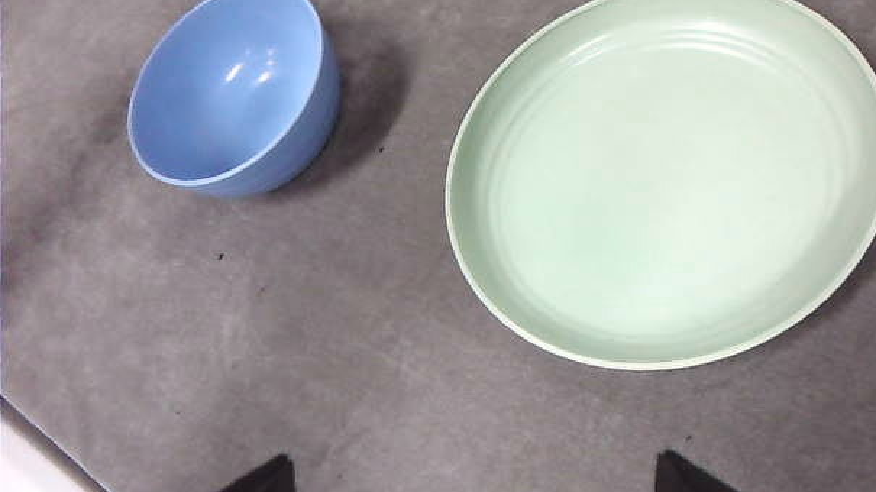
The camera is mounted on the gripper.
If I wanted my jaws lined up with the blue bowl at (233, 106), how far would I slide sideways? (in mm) About 159 millimetres to the left, I think.
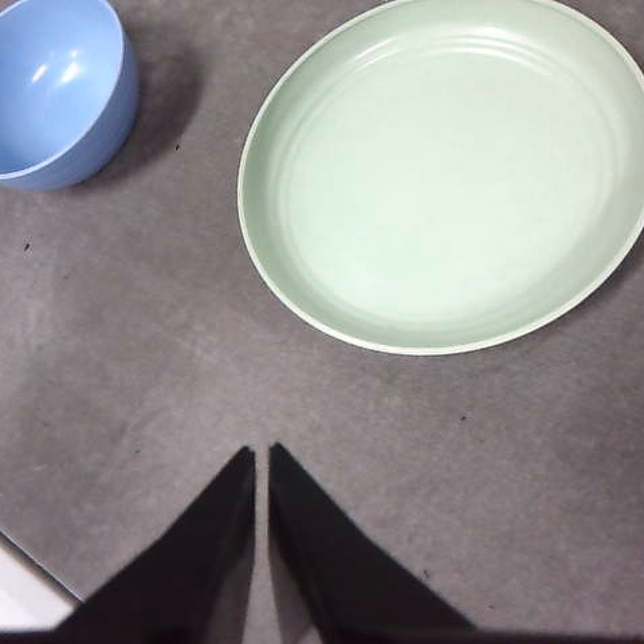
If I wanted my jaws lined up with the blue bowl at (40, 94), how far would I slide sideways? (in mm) About 154 millimetres to the left, I think.
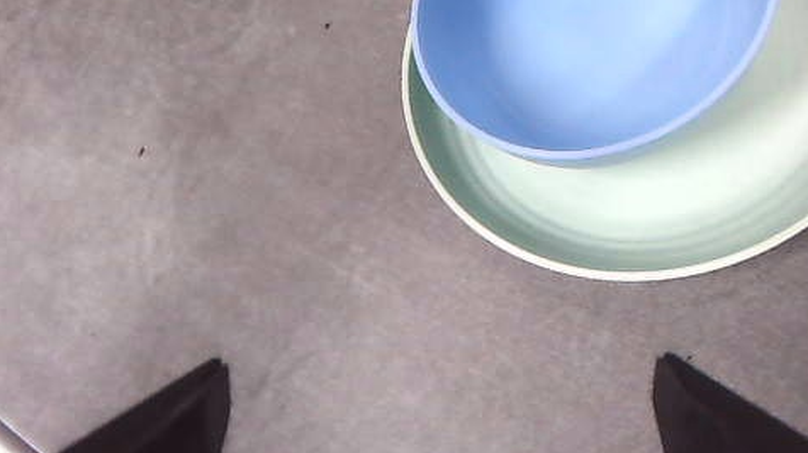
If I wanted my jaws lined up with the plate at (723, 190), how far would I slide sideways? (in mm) About 110 millimetres to the right, I think.
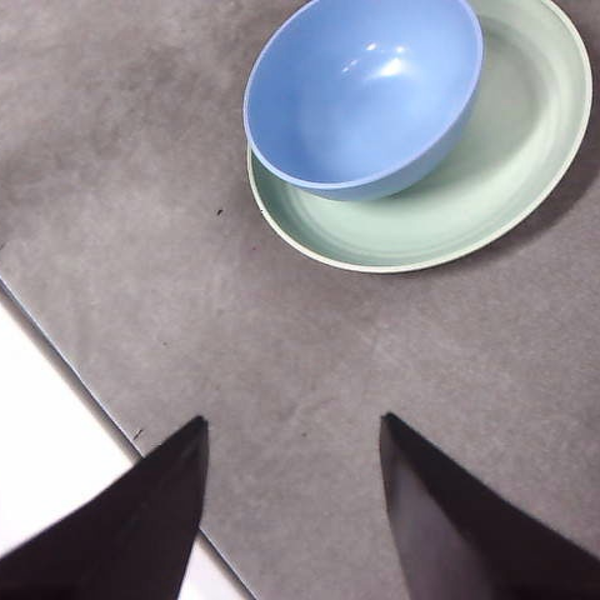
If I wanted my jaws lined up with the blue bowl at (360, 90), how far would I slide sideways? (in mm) About 44 millimetres to the right, I think.
